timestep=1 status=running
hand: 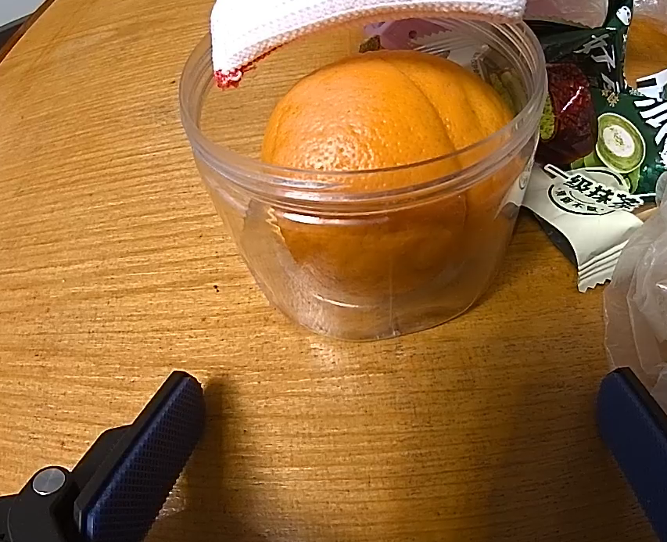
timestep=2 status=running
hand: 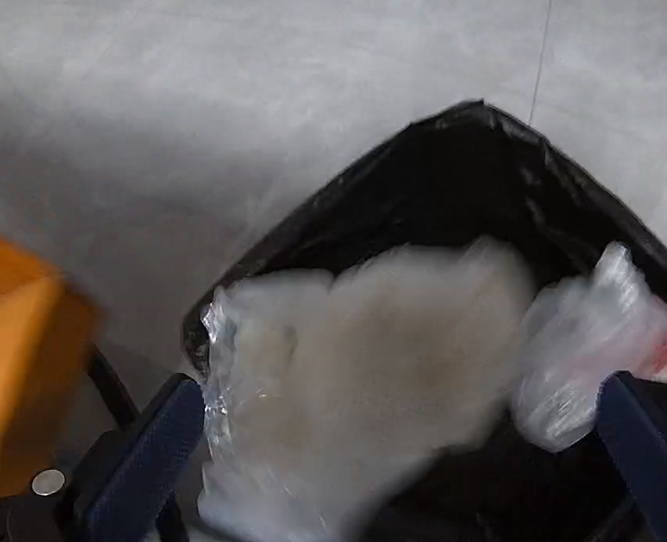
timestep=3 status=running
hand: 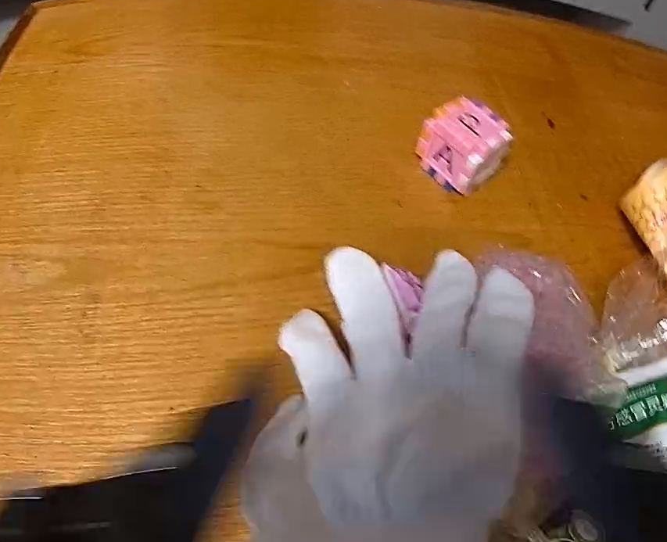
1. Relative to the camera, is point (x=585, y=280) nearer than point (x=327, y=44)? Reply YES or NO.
YES
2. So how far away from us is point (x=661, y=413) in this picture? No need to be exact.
170 mm
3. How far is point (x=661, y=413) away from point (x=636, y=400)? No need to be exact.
13 mm
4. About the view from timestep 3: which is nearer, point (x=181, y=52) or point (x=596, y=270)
point (x=596, y=270)
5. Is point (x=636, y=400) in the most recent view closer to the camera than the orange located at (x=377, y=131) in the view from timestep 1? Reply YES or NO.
NO
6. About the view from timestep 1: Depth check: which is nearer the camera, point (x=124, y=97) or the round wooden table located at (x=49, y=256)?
the round wooden table located at (x=49, y=256)
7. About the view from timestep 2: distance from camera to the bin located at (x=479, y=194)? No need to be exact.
403 mm
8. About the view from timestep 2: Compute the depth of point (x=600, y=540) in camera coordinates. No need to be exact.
263 mm
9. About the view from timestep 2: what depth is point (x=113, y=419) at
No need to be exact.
476 mm
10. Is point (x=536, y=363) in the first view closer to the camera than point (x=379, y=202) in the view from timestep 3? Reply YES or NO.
YES
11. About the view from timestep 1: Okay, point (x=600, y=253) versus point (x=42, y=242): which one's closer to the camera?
point (x=600, y=253)
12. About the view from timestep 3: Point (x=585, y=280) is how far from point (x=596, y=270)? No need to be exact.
14 mm
